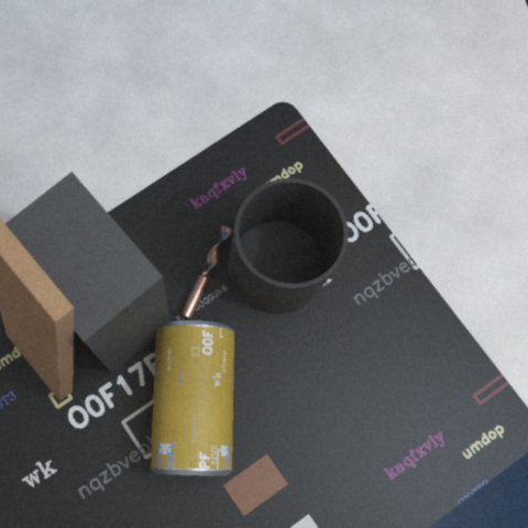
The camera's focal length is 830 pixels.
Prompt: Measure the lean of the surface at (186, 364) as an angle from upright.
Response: 79 deg.

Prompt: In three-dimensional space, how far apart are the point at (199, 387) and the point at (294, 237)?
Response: 7 inches.

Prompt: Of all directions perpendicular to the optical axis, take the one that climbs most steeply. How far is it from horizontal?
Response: 14 deg.

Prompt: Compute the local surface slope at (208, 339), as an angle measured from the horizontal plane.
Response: 19 deg.

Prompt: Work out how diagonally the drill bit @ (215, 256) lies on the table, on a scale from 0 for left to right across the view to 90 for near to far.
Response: 66 deg.

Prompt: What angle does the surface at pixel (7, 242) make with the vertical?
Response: 80 deg.

